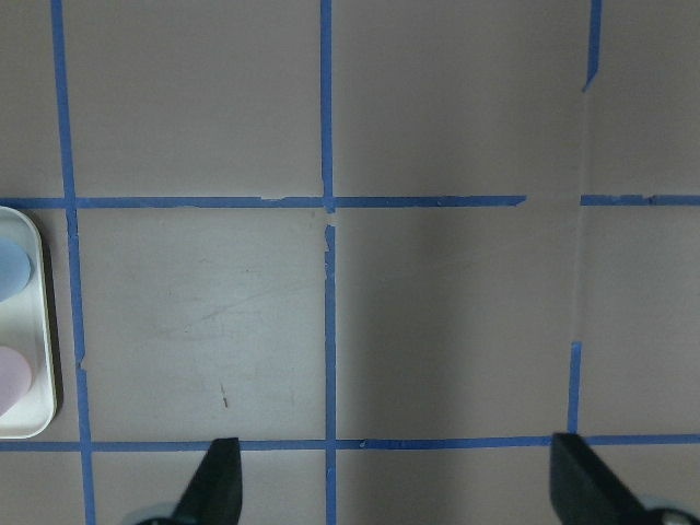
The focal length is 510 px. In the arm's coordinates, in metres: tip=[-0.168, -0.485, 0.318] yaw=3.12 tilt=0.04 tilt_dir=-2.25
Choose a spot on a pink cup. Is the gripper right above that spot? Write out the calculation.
Pink cup: pixel (15, 371)
Spot straight below the gripper: (359, 297)
Error right in the image ~ -0.316 m
Error up in the image ~ -0.058 m
Image right, in the arm's axes = (cos(yaw), sin(yaw)) = (cos(3.12), sin(3.12)) = (-1.000, 0.022)
Image up, in the arm's axes = (-sin(yaw), cos(yaw)) = (-0.022, -1.000)
Move = error right * image right + error up * image up = -0.316 * (-1.000, 0.022) + (-0.058) * (-0.022, -1.000) = (0.317, 0.051) m
Target = tip + move = (-0.168, -0.485) + (0.317, 0.051) = (0.149, -0.434) m
Distance to move = sqrt(0.317**2 + 0.051**2) = 0.321 m
Lined up (within 0.02 m)? 0.321 >= 0.02, so no
